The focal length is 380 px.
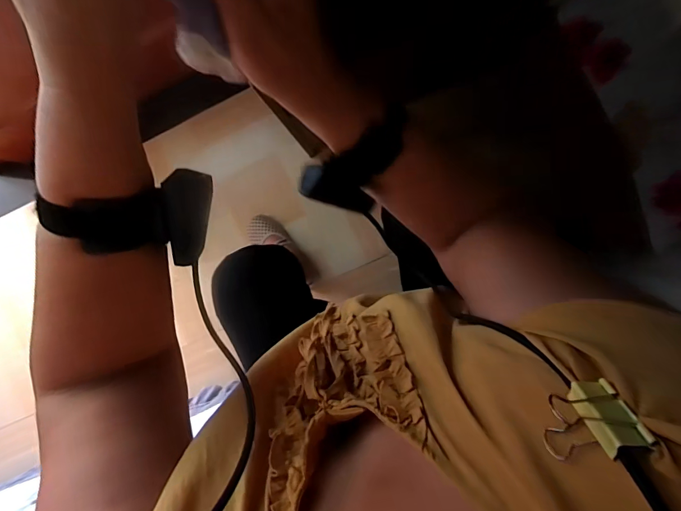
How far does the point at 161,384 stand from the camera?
0.326 meters

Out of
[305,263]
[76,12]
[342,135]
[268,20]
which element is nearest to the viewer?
[76,12]

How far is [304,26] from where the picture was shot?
0.249 metres

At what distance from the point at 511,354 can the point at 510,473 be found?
0.064 meters

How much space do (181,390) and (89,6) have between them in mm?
288

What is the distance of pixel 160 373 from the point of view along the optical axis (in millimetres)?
329

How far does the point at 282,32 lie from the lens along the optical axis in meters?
0.249

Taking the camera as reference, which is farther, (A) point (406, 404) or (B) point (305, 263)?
(B) point (305, 263)

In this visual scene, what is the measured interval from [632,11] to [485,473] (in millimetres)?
762

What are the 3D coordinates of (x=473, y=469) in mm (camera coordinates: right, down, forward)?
(70, 114, 207)

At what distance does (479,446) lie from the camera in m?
0.209

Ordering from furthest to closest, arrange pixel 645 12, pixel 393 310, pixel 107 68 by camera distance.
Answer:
pixel 645 12, pixel 393 310, pixel 107 68

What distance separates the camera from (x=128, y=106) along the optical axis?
241 mm

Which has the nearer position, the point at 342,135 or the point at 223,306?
the point at 342,135

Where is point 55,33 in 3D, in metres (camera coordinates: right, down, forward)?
(-0.147, -0.113, 0.194)

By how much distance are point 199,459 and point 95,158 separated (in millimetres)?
205

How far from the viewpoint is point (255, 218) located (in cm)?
107.9

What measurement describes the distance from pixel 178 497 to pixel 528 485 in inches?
7.65

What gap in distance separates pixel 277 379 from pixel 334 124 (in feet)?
0.771

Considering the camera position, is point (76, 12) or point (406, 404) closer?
point (76, 12)

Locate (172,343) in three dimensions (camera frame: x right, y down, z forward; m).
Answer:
(-0.154, 0.081, 0.347)

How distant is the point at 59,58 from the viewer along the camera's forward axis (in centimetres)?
20.1

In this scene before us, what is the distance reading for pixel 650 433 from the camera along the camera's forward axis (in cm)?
16.5
